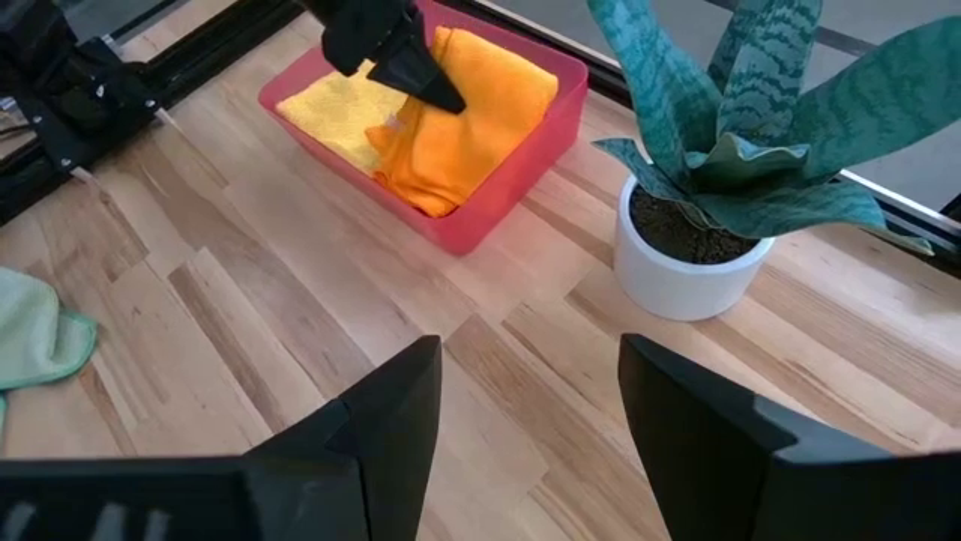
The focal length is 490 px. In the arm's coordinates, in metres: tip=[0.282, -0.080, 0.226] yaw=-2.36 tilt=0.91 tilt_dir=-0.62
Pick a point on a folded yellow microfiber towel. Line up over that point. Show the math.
Folded yellow microfiber towel: pixel (338, 105)
Going straight down, the gripper lands at: (586, 485)
Gap right in the picture ≈ -0.206 m
Gap up in the picture ≈ 0.343 m
Picture right, in the arm's axes = (cos(yaw), sin(yaw)) = (cos(-2.36), sin(-2.36)) = (-0.710, -0.704)
Picture up, in the arm's axes = (-sin(yaw), cos(yaw)) = (0.704, -0.710)
Move = gap right × picture right + gap up × picture up = -0.206 × (-0.710, -0.704) + 0.343 × (0.704, -0.710) = (0.388, -0.099) m
Goal = tip + move = (0.282, -0.080) + (0.388, -0.099) = (0.670, -0.179) m
Length of the move = √(0.388² + (-0.099)²) = 0.400 m
Lined up before moving (within 0.02 m)? 0.400 ≥ 0.02, so no
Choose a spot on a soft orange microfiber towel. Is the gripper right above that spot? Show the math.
Soft orange microfiber towel: pixel (473, 105)
Going straight down, the gripper lands at: (586, 485)
Gap right in the picture ≈ -0.057 m
Gap up in the picture ≈ 0.258 m
Picture right, in the arm's axes = (cos(yaw), sin(yaw)) = (cos(-2.36), sin(-2.36)) = (-0.710, -0.704)
Picture up, in the arm's axes = (-sin(yaw), cos(yaw)) = (0.704, -0.710)
Move = gap right × picture right + gap up × picture up = -0.057 × (-0.710, -0.704) + 0.258 × (0.704, -0.710) = (0.222, -0.143) m
Goal = tip + move = (0.282, -0.080) + (0.222, -0.143) = (0.504, -0.223) m
Length of the move = √(0.222² + (-0.143)²) = 0.264 m
Lined up (within 0.02 m)? 0.264 ≥ 0.02, so no
